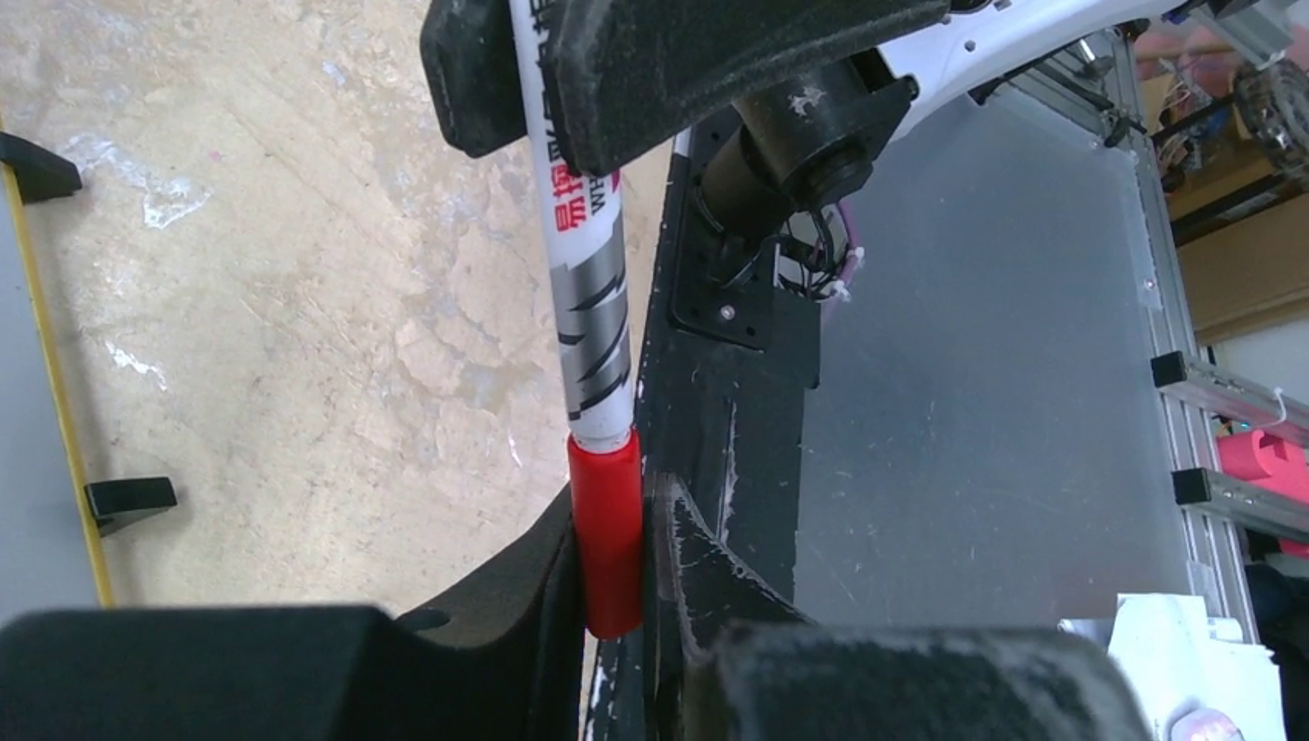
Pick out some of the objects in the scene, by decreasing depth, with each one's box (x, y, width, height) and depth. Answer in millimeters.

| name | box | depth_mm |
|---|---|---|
| cardboard box | [1179, 195, 130, 149] | 1986 |
| pink plastic object | [1218, 429, 91, 130] | 620 |
| white paper | [1108, 594, 178, 147] | 478 |

